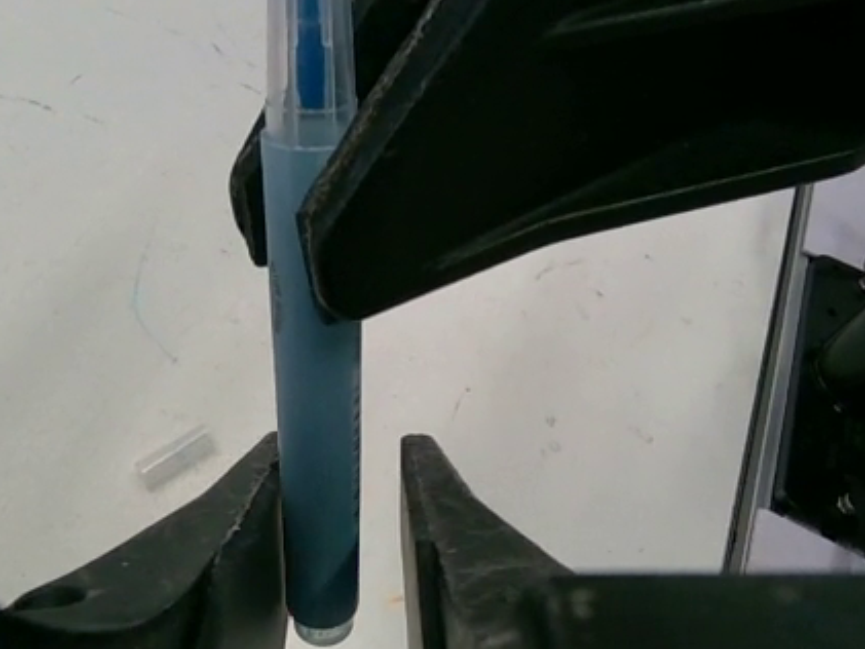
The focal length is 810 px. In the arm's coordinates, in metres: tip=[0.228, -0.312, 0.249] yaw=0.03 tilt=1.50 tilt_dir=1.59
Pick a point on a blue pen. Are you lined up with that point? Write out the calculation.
Blue pen: at (313, 74)
Going straight down, the gripper lands at: (348, 451)
Gap right in the picture ≈ -0.014 m
Gap up in the picture ≈ -0.003 m
Picture right, in the arm's axes = (cos(yaw), sin(yaw)) = (cos(0.03), sin(0.03)) = (1.000, 0.030)
Picture up, in the arm's axes = (-sin(yaw), cos(yaw)) = (-0.030, 1.000)
Move = gap right × picture right + gap up × picture up = -0.014 × (1.000, 0.030) + (-0.003) × (-0.030, 1.000) = (-0.014, -0.003) m
Goal = tip + move = (0.228, -0.312) + (-0.014, -0.003) = (0.214, -0.315) m
Length of the move = √((-0.014)² + (-0.003)²) = 0.014 m
Lined up (within 0.02 m)? 0.014 < 0.02, so yes
